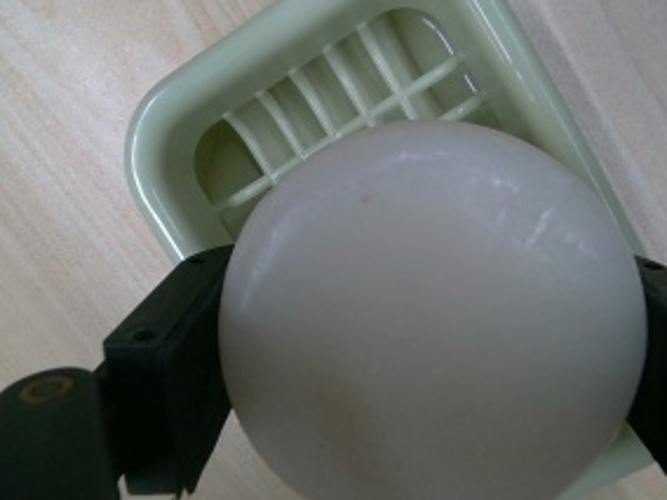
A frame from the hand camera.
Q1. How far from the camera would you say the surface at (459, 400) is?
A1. 73 millimetres

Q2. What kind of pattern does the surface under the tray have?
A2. A light wood grain

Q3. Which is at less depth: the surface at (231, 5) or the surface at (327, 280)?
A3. the surface at (327, 280)

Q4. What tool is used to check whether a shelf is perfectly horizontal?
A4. A spirit level

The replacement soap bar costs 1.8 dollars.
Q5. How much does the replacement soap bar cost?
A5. The replacement soap bar costs 1.8 dollars.

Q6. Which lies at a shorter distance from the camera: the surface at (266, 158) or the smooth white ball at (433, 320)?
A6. the smooth white ball at (433, 320)

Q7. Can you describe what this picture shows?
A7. A black gripper is around a smooth, rounded whitish object above a pale green slotted tray on a light wood-grain surface.

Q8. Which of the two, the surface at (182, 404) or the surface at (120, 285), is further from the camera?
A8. the surface at (120, 285)

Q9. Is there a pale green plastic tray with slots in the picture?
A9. Yes, a pale green plastic tray with slots is in view.

